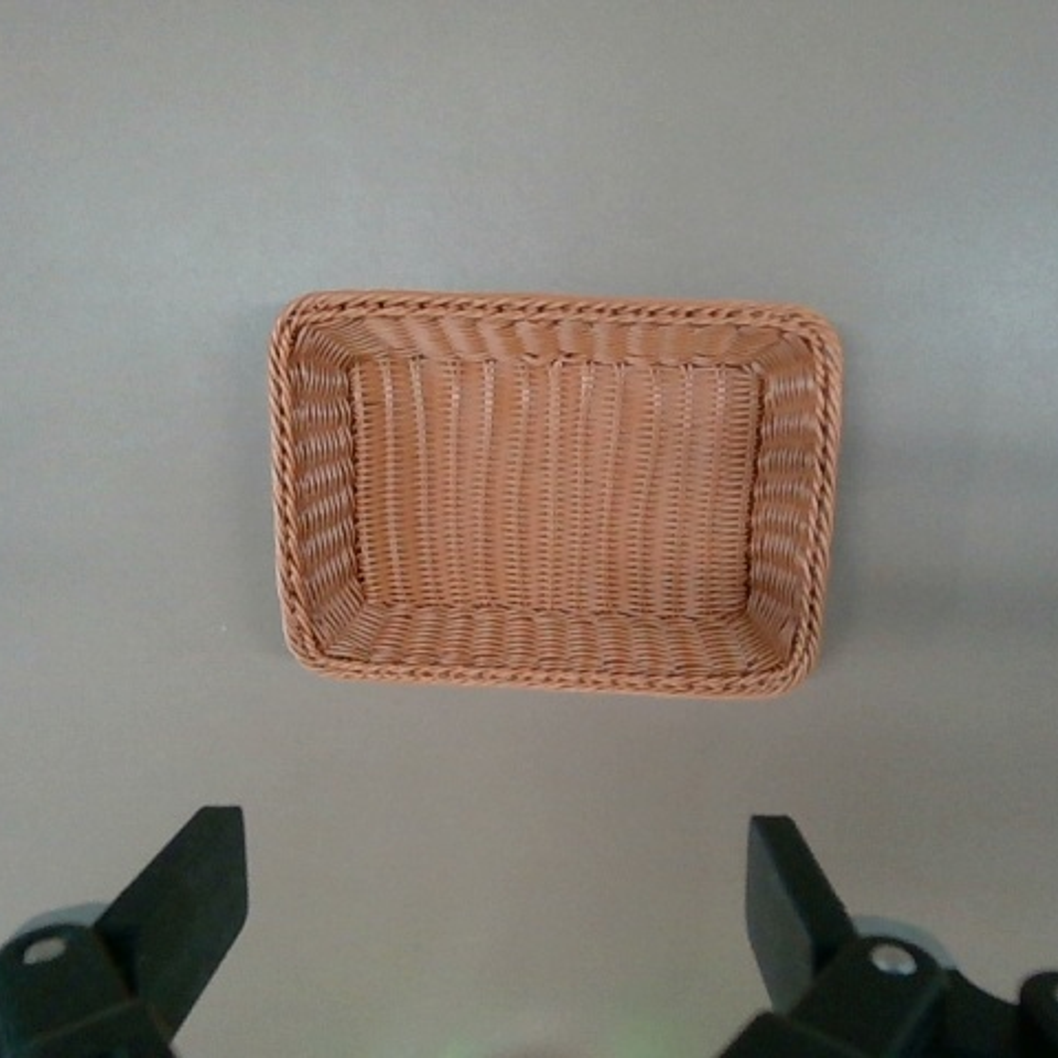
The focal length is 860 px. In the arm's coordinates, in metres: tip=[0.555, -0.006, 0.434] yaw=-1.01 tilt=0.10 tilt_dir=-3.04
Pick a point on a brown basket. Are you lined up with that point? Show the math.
Brown basket: at (536, 490)
Where the gripper would land: (563, 518)
Offset right in the image ≈ -0.018 m
Offset up in the image ≈ 0.020 m
Image right, in the arm's axes = (cos(yaw), sin(yaw)) = (cos(-1.01), sin(-1.01)) = (0.532, -0.847)
Image up, in the arm's axes = (-sin(yaw), cos(yaw)) = (0.847, 0.532)
Move = offset right × image right + offset up × image up = -0.018 × (0.532, -0.847) + 0.020 × (0.847, 0.532) = (0.007, 0.026) m
Target = tip + move = (0.555, -0.006) + (0.007, 0.026) = (0.562, 0.020) m
Distance to move = √(0.007² + 0.026²) = 0.027 m
Lined up (within 0.02 m)? 0.027 ≥ 0.02, so no
